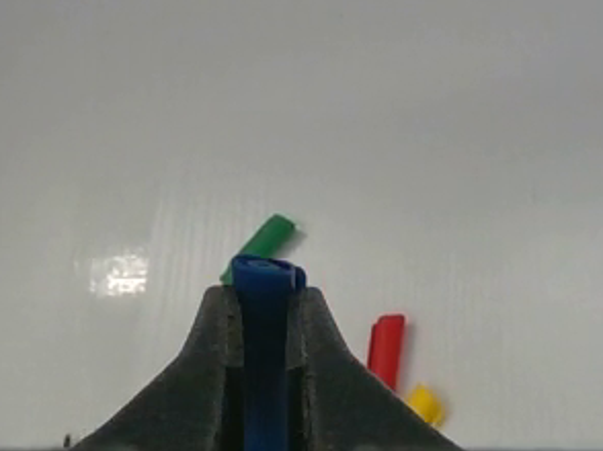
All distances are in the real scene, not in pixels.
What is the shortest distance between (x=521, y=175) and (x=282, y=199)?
0.110m

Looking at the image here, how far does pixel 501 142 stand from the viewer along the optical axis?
0.359m

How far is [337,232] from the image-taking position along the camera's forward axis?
37.0 centimetres

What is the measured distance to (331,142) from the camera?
387 mm

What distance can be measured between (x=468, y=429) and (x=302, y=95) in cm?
17.9

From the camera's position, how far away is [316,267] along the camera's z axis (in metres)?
0.366

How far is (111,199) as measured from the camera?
41.6 centimetres

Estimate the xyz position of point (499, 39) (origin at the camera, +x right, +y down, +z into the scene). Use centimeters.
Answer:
(9.2, -8.7, 37.8)

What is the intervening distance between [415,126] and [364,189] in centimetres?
3.8

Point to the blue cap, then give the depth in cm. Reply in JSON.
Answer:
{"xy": [265, 372], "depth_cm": 13.0}

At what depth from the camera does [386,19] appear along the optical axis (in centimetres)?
40.2

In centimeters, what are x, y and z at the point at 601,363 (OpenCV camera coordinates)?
(11.6, 5.3, 31.4)

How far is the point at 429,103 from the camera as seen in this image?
0.377 m

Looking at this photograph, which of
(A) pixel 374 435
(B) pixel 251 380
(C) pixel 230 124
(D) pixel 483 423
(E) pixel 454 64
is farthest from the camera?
(C) pixel 230 124

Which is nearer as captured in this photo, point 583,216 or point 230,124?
point 583,216

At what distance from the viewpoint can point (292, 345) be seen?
113 mm

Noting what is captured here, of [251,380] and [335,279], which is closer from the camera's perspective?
[251,380]

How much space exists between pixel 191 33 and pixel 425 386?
0.230 m
